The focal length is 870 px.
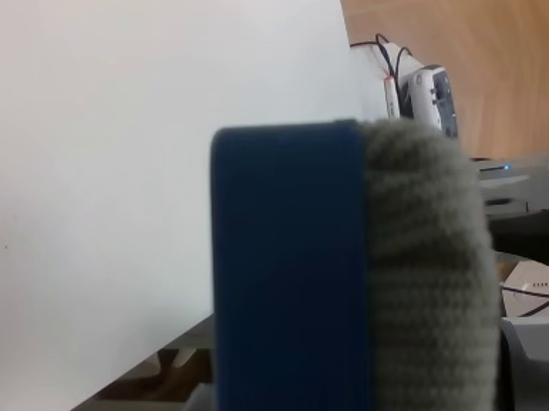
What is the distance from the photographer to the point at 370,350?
80 millimetres

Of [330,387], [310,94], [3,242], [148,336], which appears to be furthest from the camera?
[310,94]

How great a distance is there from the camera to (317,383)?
3.13 inches

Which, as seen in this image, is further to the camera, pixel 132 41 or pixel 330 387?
pixel 132 41

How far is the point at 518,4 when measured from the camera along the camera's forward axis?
12.873 feet

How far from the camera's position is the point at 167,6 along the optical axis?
2.176ft

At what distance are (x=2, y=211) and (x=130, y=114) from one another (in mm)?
136

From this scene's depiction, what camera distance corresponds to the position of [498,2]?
3.686 metres

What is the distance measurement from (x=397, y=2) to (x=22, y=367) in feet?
8.155

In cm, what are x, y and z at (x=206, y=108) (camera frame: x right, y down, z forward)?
(-5.3, -7.6, 69.2)

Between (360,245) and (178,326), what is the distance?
1.853ft

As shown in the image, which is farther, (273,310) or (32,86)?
(32,86)

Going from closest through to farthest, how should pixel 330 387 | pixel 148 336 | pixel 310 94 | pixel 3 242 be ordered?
pixel 330 387 → pixel 3 242 → pixel 148 336 → pixel 310 94

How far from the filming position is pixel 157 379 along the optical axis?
2042mm

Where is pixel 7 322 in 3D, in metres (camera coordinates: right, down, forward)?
(-0.153, 0.067, 0.503)

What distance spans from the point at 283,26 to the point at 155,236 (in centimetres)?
28.3

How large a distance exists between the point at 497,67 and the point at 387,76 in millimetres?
2668

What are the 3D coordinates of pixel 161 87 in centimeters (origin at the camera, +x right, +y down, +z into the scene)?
(-8.3, -8.7, 64.6)

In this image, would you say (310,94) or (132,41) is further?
(310,94)

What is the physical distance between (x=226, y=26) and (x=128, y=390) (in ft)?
4.568

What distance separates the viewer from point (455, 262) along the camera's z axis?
7.8 centimetres

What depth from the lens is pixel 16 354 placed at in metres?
0.506

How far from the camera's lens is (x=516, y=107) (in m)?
3.784
